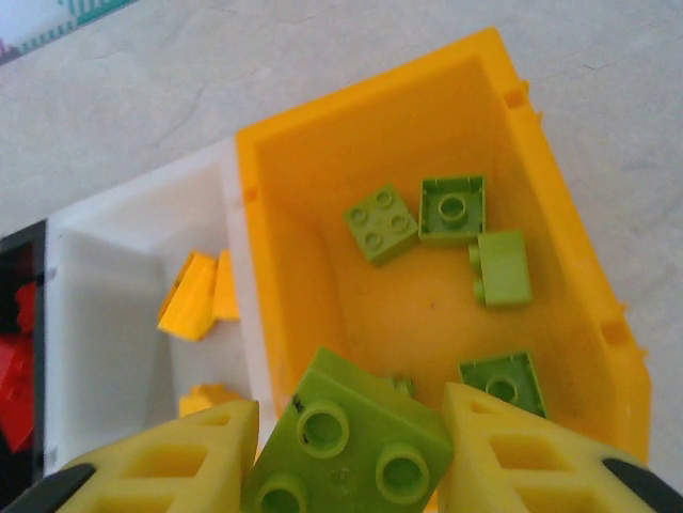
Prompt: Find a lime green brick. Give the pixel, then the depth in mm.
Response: <352, 422>, 75 mm

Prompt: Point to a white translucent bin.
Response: <107, 321>

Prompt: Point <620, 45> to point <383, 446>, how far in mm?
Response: 251

